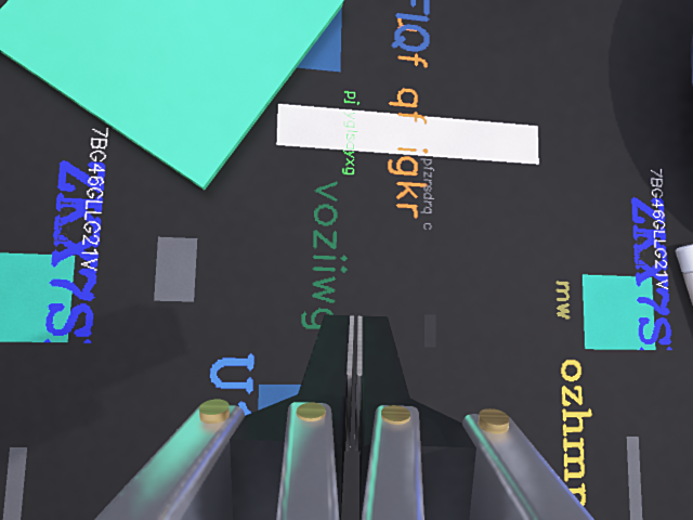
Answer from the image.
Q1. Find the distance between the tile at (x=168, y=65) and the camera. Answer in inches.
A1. about 8.1 inches

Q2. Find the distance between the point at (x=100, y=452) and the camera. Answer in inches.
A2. about 7.5 inches

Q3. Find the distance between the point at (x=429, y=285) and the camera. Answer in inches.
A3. about 8.6 inches

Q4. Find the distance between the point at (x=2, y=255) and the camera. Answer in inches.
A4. about 7.6 inches

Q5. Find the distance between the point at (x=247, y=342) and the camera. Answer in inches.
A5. about 8.0 inches

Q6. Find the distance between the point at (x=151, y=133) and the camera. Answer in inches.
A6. about 8.0 inches

